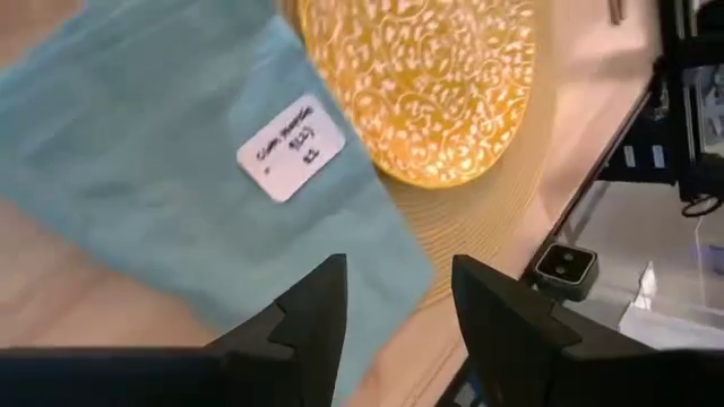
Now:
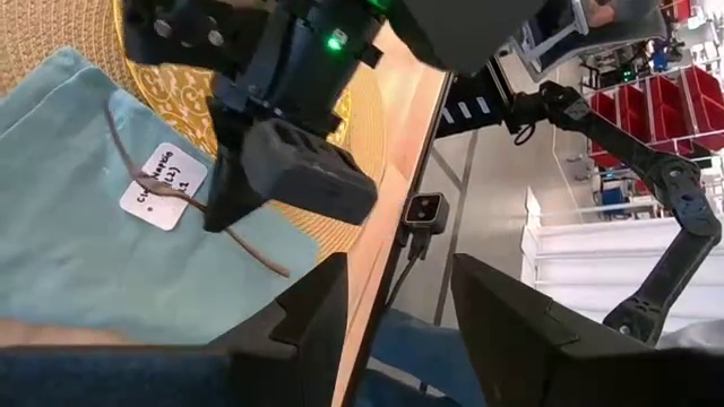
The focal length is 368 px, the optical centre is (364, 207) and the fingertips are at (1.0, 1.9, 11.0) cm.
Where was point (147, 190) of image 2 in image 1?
[271, 147]
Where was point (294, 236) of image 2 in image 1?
[407, 245]
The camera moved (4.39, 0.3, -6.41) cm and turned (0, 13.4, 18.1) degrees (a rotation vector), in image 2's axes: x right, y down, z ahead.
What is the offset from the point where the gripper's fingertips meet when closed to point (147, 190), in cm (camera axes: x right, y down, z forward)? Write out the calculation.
Match in image 1: (271, 147)
Lens distortion: small, but the parallax is too slight for a reliable depth
Depth ≈ 23.8 cm
Right of the camera ≈ -14.2 cm
Down from the camera ≈ -1.1 cm
Offset = (right, down, depth) - fingertips = (-14.2, -1.1, 23.8) - (1.0, 1.9, 11.0) = (-15.2, -3.0, 12.8) cm
Between the fingers? no
